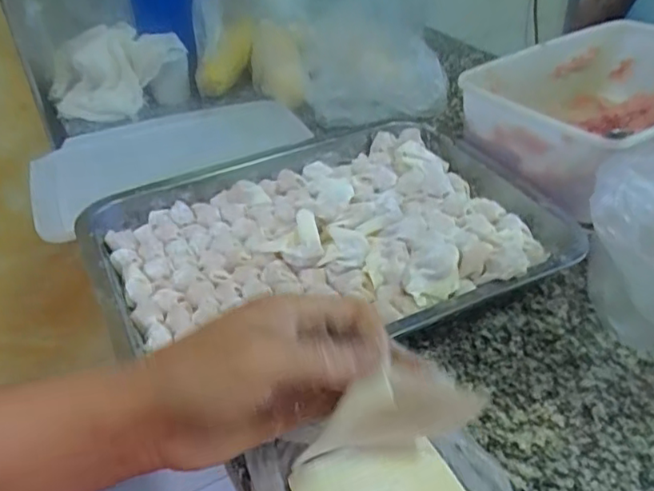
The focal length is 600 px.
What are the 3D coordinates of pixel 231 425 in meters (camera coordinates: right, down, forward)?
(-0.043, 0.081, 0.271)

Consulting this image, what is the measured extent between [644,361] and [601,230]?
0.521ft

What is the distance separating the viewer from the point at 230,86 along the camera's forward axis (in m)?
0.883

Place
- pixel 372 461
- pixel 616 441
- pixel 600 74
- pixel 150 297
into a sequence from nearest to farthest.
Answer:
pixel 372 461
pixel 616 441
pixel 150 297
pixel 600 74

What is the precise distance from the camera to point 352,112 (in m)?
0.732

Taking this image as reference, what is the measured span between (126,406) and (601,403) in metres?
0.299

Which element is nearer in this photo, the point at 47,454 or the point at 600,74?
the point at 47,454

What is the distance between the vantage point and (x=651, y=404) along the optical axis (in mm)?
392

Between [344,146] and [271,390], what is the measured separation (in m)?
0.386

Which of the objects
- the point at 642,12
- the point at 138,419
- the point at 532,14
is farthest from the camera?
the point at 532,14

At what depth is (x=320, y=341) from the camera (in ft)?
0.887

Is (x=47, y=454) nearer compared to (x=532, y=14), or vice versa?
(x=47, y=454)

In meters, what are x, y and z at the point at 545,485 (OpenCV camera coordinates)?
(0.127, 0.140, 0.350)

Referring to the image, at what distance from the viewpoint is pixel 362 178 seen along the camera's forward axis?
0.546m

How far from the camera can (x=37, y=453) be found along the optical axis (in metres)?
0.279

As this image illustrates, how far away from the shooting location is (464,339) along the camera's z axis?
44.4 centimetres

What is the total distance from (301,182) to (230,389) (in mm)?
324

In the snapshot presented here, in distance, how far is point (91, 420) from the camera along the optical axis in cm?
26.8

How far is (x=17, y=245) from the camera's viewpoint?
0.756m

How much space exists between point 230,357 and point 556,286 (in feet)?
1.074

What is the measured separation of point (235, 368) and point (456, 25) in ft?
3.674

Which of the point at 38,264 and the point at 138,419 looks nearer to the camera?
the point at 138,419

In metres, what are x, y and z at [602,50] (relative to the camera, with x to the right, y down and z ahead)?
(0.330, -0.233, 0.720)
